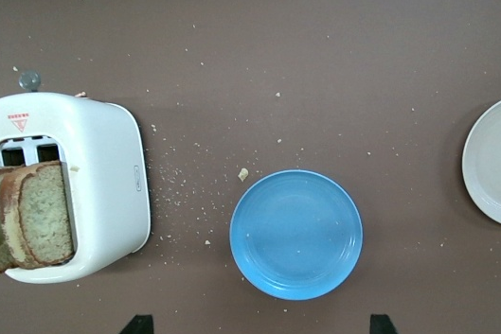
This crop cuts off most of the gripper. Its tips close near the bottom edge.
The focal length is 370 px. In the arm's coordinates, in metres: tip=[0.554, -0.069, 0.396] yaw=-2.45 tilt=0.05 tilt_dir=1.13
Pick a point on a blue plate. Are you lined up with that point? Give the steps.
Blue plate: pixel (296, 231)
Going straight down, the gripper lands at: (292, 196)
Gap right in the image ≈ 0.005 m
Gap up in the image ≈ -0.055 m
Image right, in the arm's axes = (cos(yaw), sin(yaw)) = (cos(-2.45), sin(-2.45)) = (-0.770, -0.638)
Image up, in the arm's axes = (-sin(yaw), cos(yaw)) = (0.638, -0.770)
Move = gap right * image right + gap up * image up = 0.005 * (-0.770, -0.638) + (-0.055) * (0.638, -0.770) = (-0.039, 0.039) m
New position = tip + move = (0.554, -0.069) + (-0.039, 0.039) = (0.515, -0.030) m
Length of the move = sqrt((-0.039)^2 + 0.039^2) = 0.055 m
Lined up (within 0.02 m)? 0.055 >= 0.02, so no
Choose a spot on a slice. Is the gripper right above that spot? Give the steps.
Slice: pixel (35, 222)
Going straight down, the gripper lands at: (292, 196)
Gap right in the image ≈ -0.254 m
Gap up in the image ≈ 0.004 m
Image right, in the arm's axes = (cos(yaw), sin(yaw)) = (cos(-2.45), sin(-2.45)) = (-0.770, -0.638)
Image up, in the arm's axes = (-sin(yaw), cos(yaw)) = (0.638, -0.770)
Move = gap right * image right + gap up * image up = -0.254 * (-0.770, -0.638) + 0.004 * (0.638, -0.770) = (0.198, 0.159) m
New position = tip + move = (0.554, -0.069) + (0.198, 0.159) = (0.752, 0.090) m
Length of the move = sqrt(0.198^2 + 0.159^2) = 0.254 m
Lined up (within 0.02 m)? 0.254 >= 0.02, so no
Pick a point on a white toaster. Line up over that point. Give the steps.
White toaster: pixel (27, 128)
Going straight down, the gripper lands at: (292, 196)
Gap right in the image ≈ -0.290 m
Gap up in the image ≈ 0.101 m
Image right, in the arm's axes = (cos(yaw), sin(yaw)) = (cos(-2.45), sin(-2.45)) = (-0.770, -0.638)
Image up, in the arm's axes = (-sin(yaw), cos(yaw)) = (0.638, -0.770)
Move = gap right * image right + gap up * image up = -0.290 * (-0.770, -0.638) + 0.101 * (0.638, -0.770) = (0.288, 0.107) m
New position = tip + move = (0.554, -0.069) + (0.288, 0.107) = (0.842, 0.038) m
Length of the move = sqrt(0.288^2 + 0.107^2) = 0.307 m
Lined up to begin with (within 0.02 m)? 0.307 >= 0.02, so no
